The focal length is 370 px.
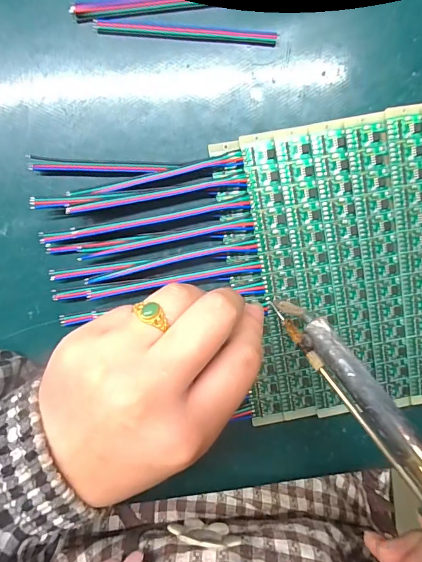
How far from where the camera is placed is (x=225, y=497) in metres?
0.253

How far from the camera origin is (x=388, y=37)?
20.6cm

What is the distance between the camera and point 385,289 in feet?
0.684

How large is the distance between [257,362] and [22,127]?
175 mm

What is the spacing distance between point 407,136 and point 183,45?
13.0 centimetres

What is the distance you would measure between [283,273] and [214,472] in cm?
12.9

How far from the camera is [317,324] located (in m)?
0.176

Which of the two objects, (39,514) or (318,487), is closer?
(39,514)

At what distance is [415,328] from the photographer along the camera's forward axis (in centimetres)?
21.1

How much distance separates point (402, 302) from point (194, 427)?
14.2 cm

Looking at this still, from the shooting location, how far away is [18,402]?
0.161 m

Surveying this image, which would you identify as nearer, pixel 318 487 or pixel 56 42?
pixel 56 42

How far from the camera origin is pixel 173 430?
0.438 ft

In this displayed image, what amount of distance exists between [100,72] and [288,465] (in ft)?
0.826

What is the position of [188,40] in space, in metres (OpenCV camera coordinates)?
(-0.012, -0.131, 0.201)

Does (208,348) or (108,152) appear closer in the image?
(208,348)

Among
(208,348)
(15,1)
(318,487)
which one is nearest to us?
(208,348)

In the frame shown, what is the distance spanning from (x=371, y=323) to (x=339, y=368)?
0.185ft

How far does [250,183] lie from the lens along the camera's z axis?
20.6 centimetres

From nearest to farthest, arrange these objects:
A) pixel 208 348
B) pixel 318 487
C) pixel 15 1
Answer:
pixel 208 348, pixel 15 1, pixel 318 487

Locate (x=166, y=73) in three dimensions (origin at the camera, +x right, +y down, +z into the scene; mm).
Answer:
(-24, -113, 201)

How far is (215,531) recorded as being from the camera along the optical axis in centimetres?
21.0

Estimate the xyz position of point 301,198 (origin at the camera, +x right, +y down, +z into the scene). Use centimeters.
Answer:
(5.0, -4.6, 20.5)
